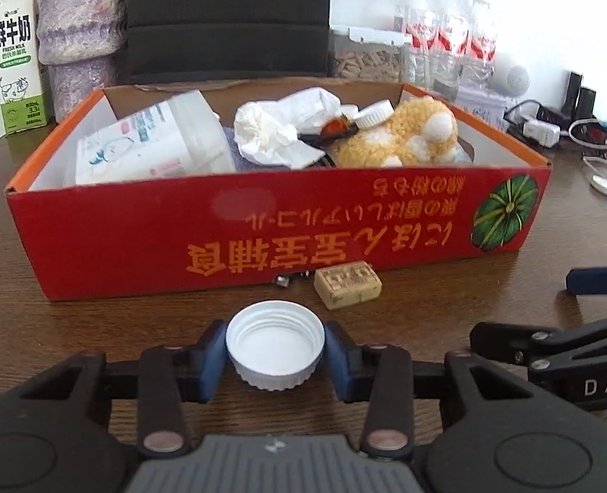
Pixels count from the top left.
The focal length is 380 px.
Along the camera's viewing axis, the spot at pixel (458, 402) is 8 centimeters out.
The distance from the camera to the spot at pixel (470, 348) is 18 centimeters.
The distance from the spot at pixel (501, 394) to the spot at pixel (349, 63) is 47 centimeters.
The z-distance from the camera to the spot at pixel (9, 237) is 23 centimeters.
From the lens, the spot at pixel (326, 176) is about 18 centimeters away.
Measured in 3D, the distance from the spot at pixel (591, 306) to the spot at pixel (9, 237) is 43 centimeters.
